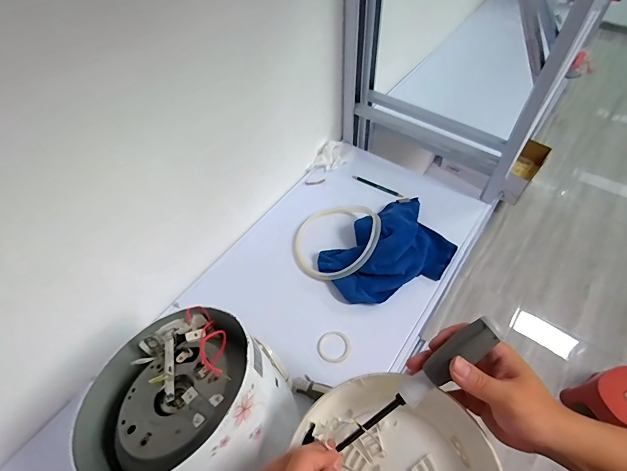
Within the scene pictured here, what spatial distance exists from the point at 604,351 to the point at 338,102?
5.840ft

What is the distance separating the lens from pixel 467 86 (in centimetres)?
80.7

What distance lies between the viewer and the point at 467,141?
2.679 feet

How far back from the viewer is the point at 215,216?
833 mm

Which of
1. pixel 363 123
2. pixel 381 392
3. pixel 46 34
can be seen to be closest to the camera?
pixel 381 392

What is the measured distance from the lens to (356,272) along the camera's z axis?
688mm

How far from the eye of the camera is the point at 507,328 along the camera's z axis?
171.1 centimetres

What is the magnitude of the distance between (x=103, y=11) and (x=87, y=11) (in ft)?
0.087

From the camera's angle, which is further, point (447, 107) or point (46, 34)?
point (447, 107)

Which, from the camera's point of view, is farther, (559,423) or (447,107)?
(447,107)

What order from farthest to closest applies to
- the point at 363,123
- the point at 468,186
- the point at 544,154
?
the point at 544,154, the point at 363,123, the point at 468,186

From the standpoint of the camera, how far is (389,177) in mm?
935

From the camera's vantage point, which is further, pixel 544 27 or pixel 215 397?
pixel 544 27

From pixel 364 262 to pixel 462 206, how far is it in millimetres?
360

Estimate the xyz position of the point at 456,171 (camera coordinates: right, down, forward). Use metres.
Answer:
(0.343, -0.153, 0.852)

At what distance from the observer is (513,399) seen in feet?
0.996

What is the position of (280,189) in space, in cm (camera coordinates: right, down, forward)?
(-7.7, -11.2, 88.5)

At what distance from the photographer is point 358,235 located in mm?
733

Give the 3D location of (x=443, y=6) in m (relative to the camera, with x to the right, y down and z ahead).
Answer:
(0.273, -0.476, 0.747)

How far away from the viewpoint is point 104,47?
2.394ft

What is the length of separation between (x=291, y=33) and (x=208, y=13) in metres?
0.163

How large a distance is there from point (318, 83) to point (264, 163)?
21.6 centimetres

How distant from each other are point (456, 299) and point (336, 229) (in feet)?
3.975
